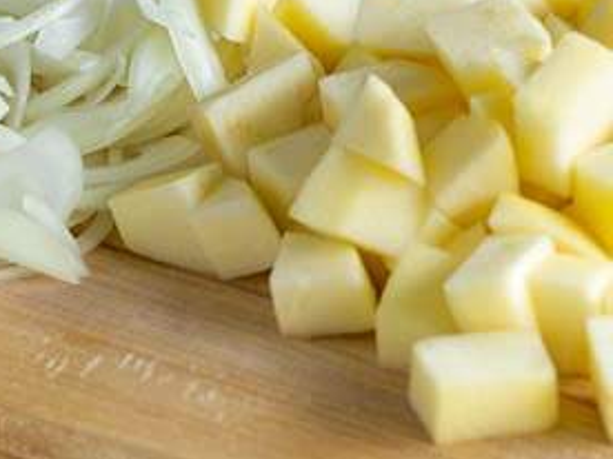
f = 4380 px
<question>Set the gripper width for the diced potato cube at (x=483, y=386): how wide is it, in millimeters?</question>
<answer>About 25mm</answer>
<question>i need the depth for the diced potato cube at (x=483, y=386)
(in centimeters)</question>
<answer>About 74.6cm</answer>
